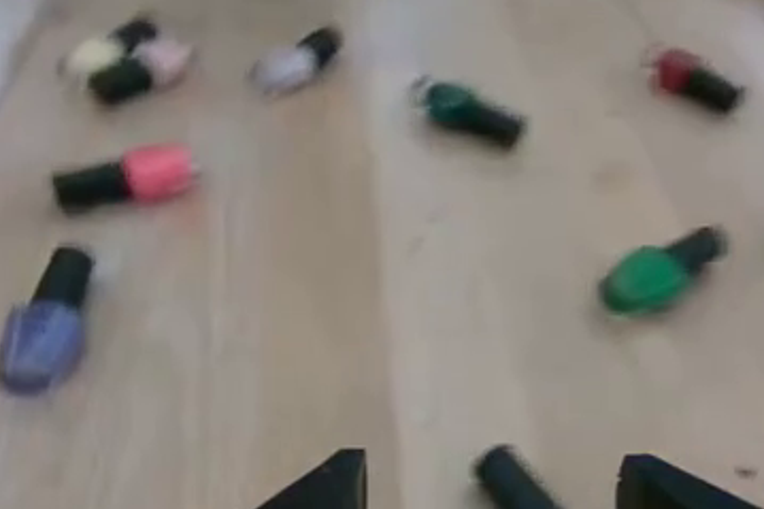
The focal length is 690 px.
Which direction in the camera image, left or right, would you advise sending the gripper so it ends up nearer the dark cap at (64, 280)?
left
If I draw an arrow from the gripper to the purple nail polish bottle at (41, 352), does it point left or right?
left
